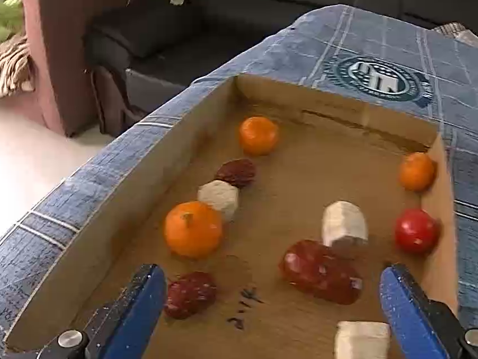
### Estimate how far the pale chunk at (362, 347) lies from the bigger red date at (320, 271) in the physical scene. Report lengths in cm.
4.9

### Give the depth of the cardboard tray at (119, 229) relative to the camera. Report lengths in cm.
20.2

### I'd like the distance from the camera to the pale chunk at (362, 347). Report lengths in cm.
14.7

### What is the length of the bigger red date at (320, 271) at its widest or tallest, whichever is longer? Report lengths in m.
0.047

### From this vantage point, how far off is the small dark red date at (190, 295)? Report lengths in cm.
17.3

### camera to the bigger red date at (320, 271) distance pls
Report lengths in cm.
18.1

